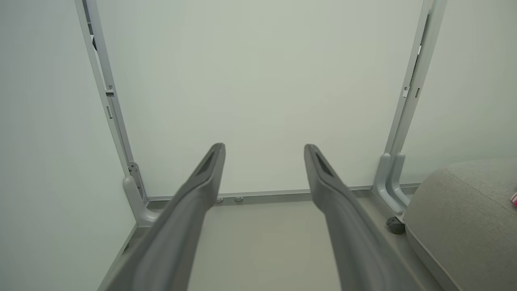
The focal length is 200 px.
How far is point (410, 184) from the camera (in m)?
0.846
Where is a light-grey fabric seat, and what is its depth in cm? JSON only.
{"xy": [462, 210], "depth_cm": 43.2}
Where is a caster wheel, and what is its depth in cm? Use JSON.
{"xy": [396, 225], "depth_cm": 69.6}
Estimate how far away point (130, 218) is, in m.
0.596
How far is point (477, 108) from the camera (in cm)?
72.4
